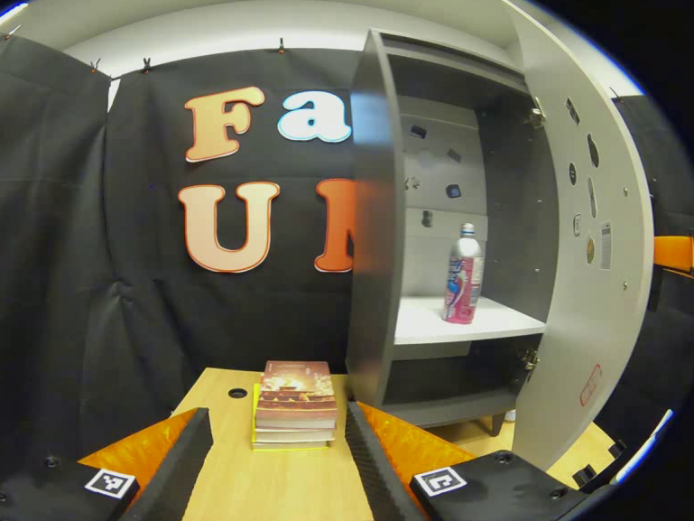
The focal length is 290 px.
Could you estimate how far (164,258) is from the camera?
0.84 m

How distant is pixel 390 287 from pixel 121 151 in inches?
40.70

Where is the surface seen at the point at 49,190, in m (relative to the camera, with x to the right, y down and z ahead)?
(-0.838, -0.273, 0.477)

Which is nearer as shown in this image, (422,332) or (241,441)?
(422,332)

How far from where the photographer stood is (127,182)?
0.76m

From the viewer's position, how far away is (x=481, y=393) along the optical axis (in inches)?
22.23

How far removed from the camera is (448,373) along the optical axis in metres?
0.67

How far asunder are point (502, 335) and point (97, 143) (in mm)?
1331

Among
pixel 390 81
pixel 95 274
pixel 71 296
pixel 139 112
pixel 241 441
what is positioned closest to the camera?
pixel 390 81

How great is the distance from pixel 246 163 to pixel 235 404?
2.754ft

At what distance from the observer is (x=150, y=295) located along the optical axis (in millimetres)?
836

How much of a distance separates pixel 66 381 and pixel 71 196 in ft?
2.23

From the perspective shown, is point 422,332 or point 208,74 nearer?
point 422,332

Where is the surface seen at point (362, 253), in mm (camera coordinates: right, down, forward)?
(35, -19, 653)

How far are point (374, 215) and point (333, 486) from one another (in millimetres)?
601

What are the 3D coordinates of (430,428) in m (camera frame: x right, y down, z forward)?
(0.243, 0.468, 0.603)

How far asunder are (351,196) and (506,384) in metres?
0.74

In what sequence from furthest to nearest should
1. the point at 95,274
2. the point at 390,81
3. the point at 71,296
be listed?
the point at 95,274 > the point at 71,296 > the point at 390,81

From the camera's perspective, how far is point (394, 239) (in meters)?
0.41

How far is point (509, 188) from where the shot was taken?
640 millimetres

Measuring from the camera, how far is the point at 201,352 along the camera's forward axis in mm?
887

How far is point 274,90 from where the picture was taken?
0.85 metres

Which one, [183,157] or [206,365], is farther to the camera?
[206,365]
